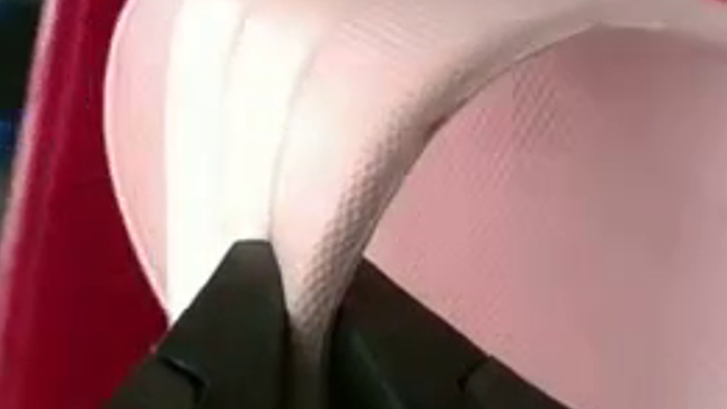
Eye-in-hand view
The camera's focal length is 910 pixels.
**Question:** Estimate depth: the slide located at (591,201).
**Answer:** Looks like 135 millimeters.

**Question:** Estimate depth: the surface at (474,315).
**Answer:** Looks like 140 millimeters.

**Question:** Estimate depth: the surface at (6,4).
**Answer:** Looks like 2975 millimeters.

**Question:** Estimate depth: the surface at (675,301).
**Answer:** Looks like 135 millimeters.

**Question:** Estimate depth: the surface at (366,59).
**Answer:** Looks like 96 millimeters.

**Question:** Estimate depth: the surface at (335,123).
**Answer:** Looks like 92 millimeters.

